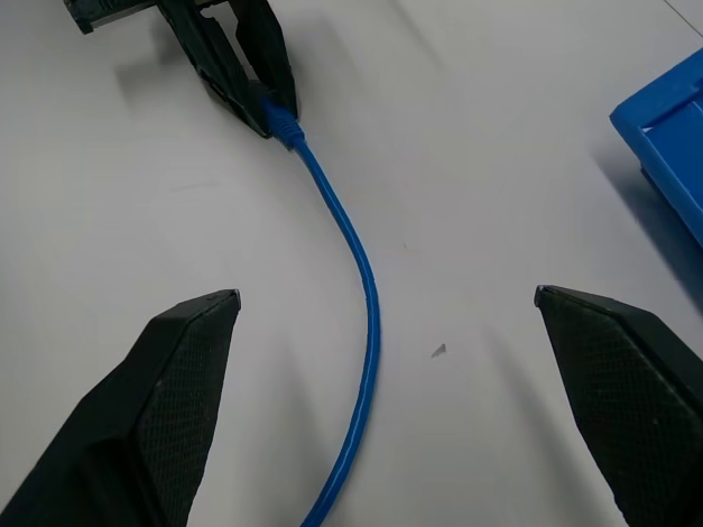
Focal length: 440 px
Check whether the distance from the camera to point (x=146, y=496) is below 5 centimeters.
no
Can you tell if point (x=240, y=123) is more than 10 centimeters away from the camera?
yes
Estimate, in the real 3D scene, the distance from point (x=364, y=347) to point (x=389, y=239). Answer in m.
Close to 0.049 meters.
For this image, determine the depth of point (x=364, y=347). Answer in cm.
Roughly 17.2 centimeters from the viewpoint.
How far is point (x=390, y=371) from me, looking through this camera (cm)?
About 16.8 centimeters from the camera.
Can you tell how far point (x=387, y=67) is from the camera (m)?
0.245 meters or so.
